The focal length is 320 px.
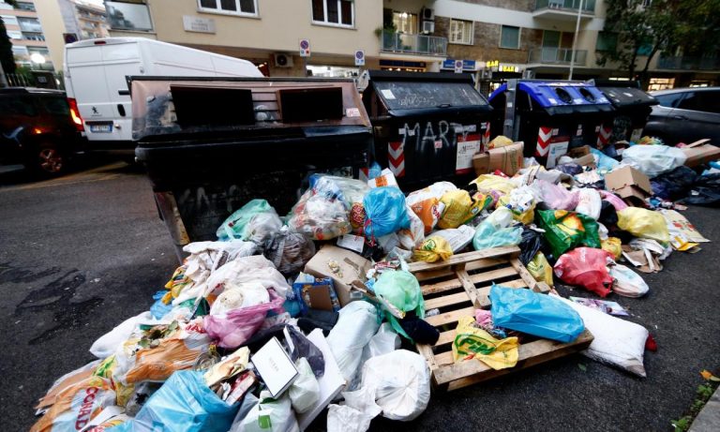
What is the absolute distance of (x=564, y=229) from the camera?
9.16 ft

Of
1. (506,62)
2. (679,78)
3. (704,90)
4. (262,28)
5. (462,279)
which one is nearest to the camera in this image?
(462,279)

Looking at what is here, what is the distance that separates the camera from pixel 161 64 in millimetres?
5262

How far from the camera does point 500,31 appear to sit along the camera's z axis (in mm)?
17500

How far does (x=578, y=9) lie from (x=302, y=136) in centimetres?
2316

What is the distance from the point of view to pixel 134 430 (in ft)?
3.95

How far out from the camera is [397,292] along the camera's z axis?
1912mm

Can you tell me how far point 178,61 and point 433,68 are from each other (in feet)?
42.5

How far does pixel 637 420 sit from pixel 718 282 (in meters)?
1.96

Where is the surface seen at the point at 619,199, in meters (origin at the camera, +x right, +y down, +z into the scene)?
(2.83, -0.18, 3.46)

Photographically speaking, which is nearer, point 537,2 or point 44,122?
point 44,122

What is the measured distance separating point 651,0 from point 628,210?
26851 mm

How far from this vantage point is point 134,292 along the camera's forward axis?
2.59 m

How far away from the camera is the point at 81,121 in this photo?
577 cm

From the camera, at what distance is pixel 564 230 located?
2777 millimetres

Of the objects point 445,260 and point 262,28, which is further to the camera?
point 262,28

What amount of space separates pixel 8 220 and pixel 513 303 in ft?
19.8

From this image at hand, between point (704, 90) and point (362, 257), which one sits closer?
point (362, 257)

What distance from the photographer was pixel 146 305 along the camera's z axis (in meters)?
2.42

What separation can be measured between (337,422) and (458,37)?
19.1 m

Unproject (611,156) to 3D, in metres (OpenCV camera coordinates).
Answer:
(4.44, -1.04, 5.60)

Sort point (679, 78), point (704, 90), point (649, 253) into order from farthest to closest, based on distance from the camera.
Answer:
point (679, 78) > point (704, 90) > point (649, 253)

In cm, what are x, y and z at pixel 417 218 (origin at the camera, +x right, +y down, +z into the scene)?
(47, 2, 261)
